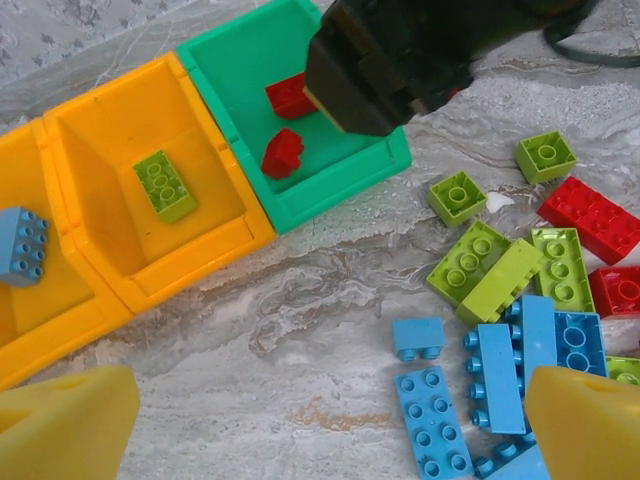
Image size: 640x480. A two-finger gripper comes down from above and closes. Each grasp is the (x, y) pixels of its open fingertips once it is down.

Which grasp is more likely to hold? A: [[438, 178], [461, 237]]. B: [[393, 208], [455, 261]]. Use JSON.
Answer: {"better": "A", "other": "misses"}

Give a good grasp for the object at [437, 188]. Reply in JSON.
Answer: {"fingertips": [[413, 225], [493, 184]]}

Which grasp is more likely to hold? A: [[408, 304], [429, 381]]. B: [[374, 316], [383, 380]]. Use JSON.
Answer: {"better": "A", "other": "blocked"}

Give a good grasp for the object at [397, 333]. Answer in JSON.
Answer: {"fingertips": [[412, 311], [420, 378]]}

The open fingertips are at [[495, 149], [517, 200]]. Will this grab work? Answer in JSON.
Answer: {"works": false, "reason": "slips"}

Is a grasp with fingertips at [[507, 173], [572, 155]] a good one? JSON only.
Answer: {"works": true}

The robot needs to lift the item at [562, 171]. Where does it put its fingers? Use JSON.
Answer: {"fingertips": [[510, 194], [568, 136]]}

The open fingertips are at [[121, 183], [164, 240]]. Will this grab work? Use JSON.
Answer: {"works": false, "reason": "slips"}

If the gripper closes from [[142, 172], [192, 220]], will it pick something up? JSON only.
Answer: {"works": false, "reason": "blocked"}

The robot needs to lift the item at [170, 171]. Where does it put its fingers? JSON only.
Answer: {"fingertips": [[147, 202], [192, 178]]}

